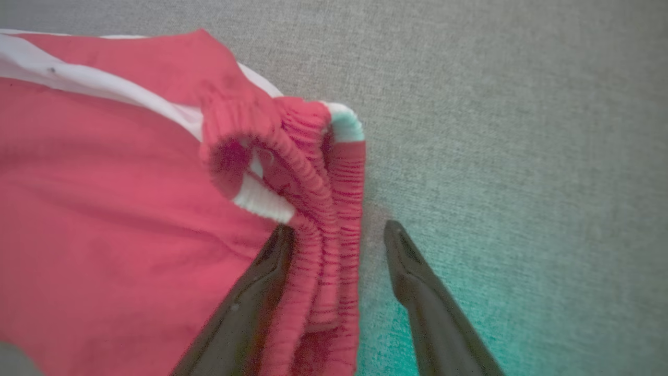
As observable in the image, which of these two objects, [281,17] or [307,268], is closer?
[307,268]

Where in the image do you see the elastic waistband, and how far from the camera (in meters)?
(312, 173), 0.081 meters

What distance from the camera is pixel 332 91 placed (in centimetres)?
11.7

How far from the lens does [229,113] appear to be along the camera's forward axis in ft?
0.22

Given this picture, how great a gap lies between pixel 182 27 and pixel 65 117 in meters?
0.07

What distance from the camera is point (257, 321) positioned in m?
0.07

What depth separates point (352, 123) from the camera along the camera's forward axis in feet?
0.29

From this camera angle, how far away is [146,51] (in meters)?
0.11

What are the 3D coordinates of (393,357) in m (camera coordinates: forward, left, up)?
(0.093, -0.021, -0.054)

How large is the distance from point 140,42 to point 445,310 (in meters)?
0.16

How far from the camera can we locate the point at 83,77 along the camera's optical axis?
10.7 centimetres

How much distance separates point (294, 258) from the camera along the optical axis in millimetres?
91

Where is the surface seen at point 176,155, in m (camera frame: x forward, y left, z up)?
(0.107, 0.067, 0.022)

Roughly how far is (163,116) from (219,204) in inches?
1.78

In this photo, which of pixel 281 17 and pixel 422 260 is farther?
pixel 281 17

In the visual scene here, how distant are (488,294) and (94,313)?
153 mm

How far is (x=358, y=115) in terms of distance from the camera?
0.370 ft

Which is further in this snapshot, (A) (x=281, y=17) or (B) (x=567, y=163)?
(A) (x=281, y=17)
